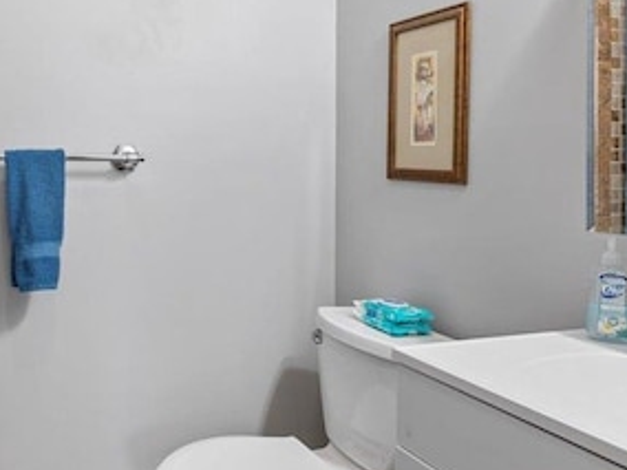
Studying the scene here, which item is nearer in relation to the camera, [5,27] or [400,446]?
[400,446]

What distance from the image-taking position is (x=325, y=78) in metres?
1.99

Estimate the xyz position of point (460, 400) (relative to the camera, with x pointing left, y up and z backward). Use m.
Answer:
(-0.20, -0.24, -0.99)

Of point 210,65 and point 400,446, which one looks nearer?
point 400,446

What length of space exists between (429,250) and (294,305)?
1.67 feet

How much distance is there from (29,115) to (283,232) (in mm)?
884

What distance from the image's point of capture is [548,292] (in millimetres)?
1446

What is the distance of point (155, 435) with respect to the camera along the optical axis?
1.79 metres

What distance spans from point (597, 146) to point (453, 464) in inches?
27.6

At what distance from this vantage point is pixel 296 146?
196 cm

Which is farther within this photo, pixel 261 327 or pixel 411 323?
pixel 261 327

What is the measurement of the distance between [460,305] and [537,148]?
1.43 feet

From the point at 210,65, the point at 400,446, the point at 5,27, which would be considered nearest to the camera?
the point at 400,446

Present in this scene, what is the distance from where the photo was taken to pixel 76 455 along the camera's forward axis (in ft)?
5.47

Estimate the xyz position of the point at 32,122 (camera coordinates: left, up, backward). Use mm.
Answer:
(785, 313, -1504)

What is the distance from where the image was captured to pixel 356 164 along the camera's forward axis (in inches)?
77.1

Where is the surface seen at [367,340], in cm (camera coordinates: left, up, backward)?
(-11, -25, -152)

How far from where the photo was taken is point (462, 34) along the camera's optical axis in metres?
1.56

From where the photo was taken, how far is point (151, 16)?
165cm

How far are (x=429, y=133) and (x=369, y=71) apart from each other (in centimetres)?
33

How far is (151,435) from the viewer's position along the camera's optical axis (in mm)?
1787

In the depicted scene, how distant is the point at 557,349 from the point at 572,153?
0.43m

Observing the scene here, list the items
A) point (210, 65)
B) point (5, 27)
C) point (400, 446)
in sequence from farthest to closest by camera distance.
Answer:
point (210, 65)
point (5, 27)
point (400, 446)
